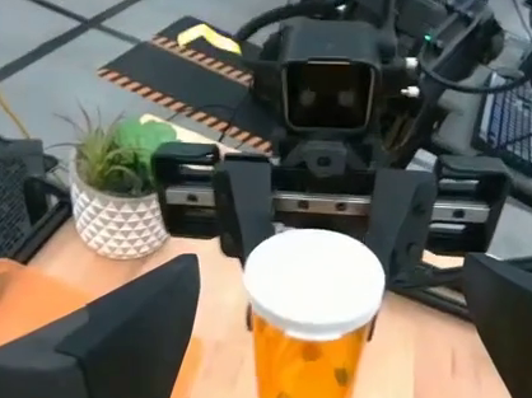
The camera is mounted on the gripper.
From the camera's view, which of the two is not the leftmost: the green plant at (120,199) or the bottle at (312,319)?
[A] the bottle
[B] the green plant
[A] the bottle
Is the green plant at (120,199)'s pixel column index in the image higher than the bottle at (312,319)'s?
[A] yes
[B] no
[B] no
